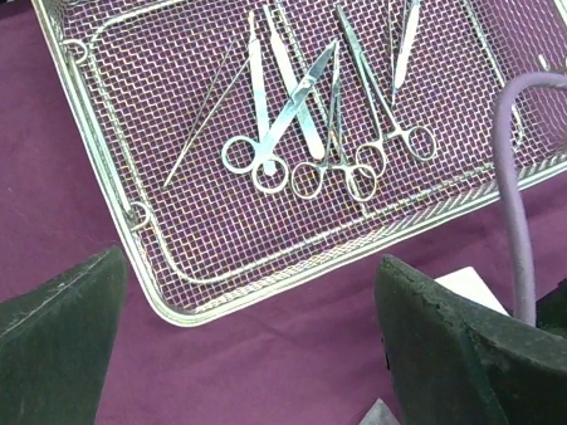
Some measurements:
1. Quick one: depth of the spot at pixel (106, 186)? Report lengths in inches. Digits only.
11.1
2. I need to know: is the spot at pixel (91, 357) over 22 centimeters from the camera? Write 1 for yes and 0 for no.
0
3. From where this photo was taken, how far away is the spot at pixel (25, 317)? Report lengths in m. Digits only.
0.089
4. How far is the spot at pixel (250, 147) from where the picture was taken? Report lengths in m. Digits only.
0.367
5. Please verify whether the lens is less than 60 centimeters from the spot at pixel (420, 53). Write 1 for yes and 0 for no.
1
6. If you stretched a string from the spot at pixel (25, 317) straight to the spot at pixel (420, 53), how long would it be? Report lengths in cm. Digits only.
38.3
